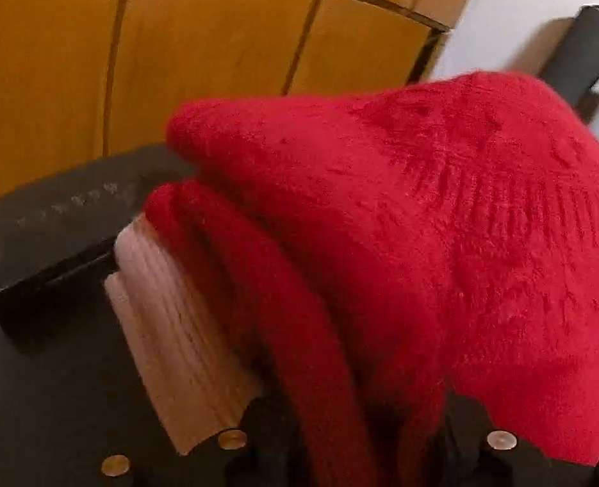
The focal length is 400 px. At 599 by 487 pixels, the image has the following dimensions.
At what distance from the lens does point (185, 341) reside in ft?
0.398

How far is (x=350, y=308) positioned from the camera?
9.7 centimetres

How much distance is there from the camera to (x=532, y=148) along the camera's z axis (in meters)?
0.150

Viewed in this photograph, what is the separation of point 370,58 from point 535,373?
2.664ft

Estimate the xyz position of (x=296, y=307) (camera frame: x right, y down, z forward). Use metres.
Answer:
(-0.001, 0.016, 0.100)

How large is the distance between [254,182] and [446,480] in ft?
0.307

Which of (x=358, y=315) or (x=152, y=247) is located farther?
(x=152, y=247)

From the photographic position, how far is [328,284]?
100 mm

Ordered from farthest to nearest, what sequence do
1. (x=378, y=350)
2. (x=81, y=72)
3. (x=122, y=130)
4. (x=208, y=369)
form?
1. (x=122, y=130)
2. (x=81, y=72)
3. (x=208, y=369)
4. (x=378, y=350)

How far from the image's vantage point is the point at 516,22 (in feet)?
3.128

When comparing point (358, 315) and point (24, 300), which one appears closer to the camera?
point (358, 315)

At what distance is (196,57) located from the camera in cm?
49.1

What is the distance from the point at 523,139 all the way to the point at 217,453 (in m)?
0.168

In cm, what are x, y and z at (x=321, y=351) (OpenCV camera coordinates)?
(0.5, 2.7, 9.5)

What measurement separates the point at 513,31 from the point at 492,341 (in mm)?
1258

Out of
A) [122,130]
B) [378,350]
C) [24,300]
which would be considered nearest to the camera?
[378,350]

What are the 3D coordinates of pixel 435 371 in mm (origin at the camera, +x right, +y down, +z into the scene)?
(32, 31, 88)

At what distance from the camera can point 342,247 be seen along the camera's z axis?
0.101m

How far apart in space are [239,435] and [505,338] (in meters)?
0.087

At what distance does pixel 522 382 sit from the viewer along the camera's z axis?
107 millimetres

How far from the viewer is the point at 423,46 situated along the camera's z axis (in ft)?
3.005

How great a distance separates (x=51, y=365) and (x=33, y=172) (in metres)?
0.355

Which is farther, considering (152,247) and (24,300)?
(24,300)
